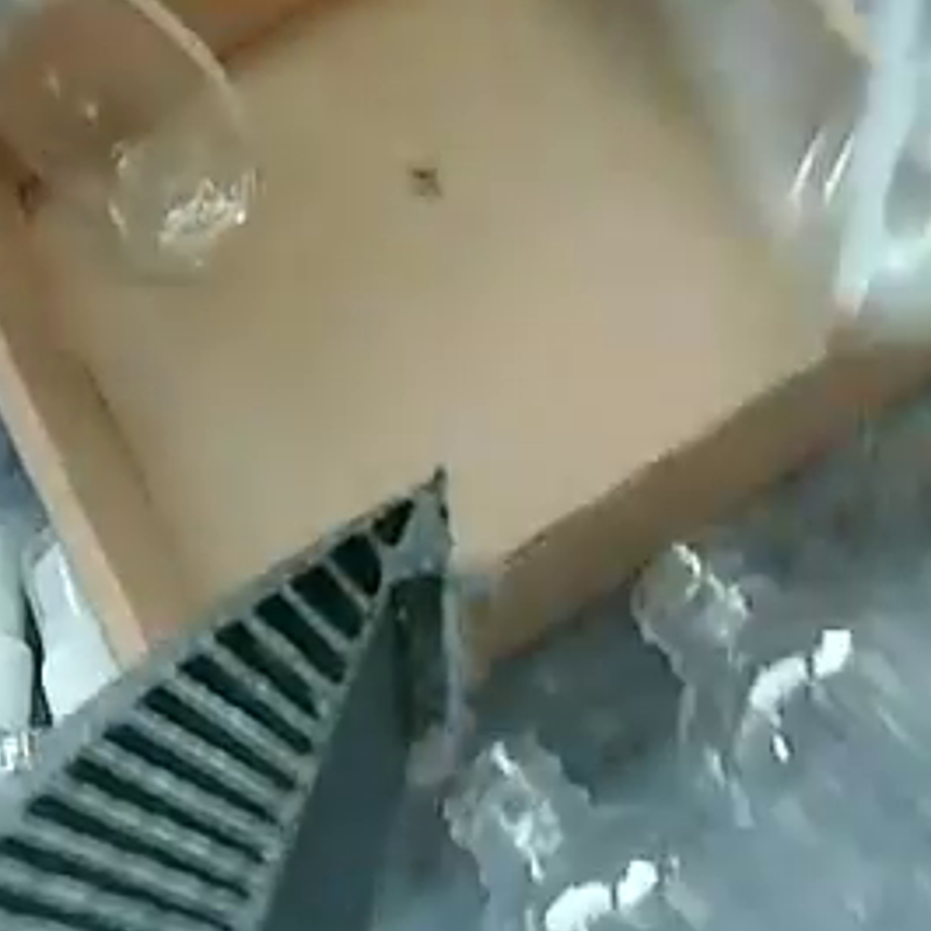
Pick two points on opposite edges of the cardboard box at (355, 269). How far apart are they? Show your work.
True size ≈ 14.6 cm
Endpoints: (32, 474), (671, 70)
Size in pixels = √((671 - 32)² + (474 - 70)²) = 756 px
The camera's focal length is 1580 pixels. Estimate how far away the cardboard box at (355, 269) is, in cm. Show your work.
Depth = focal length × true size / size in pixels = 1580 × 14.6 / 756 = 30.5 cm
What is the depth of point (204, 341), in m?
0.31
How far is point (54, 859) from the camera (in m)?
0.09
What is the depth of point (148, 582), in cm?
26.0
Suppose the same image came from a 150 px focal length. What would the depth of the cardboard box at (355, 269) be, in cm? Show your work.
Depth = focal length × true size / size in pixels = 150 × 14.6 / 756 = 2.9 cm
